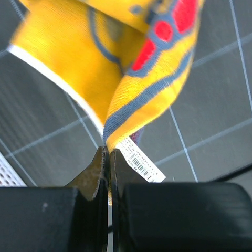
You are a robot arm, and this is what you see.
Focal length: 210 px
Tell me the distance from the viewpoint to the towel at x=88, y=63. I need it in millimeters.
about 181 millimeters
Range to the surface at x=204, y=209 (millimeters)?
about 32 millimeters
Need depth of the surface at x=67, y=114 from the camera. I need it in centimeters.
about 25.3 centimeters
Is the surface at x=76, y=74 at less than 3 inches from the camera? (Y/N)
N
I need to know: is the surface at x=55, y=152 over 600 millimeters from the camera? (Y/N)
N
